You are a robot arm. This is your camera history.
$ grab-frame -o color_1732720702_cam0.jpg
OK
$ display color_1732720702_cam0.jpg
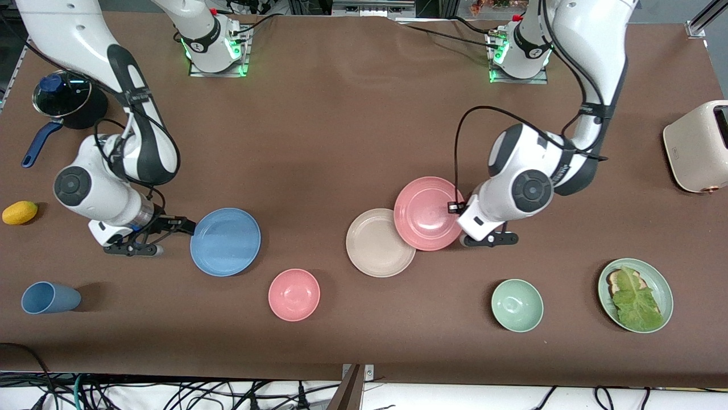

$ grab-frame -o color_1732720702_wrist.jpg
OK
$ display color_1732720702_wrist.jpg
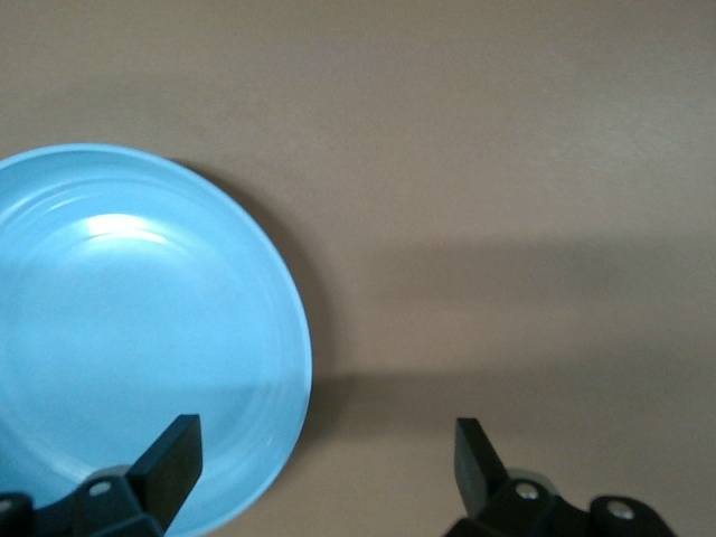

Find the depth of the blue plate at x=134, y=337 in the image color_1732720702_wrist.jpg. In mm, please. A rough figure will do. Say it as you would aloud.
two hundred twenty-three millimetres
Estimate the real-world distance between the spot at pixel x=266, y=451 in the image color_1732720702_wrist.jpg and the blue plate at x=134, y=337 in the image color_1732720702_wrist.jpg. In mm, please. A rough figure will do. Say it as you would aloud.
ninety millimetres
